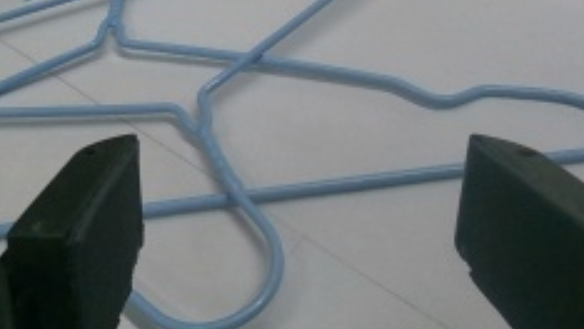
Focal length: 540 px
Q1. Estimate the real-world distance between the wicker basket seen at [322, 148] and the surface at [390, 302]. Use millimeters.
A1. I can't spot any wicker basket.

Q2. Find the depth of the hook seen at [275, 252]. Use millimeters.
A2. It's about 177 millimeters away.

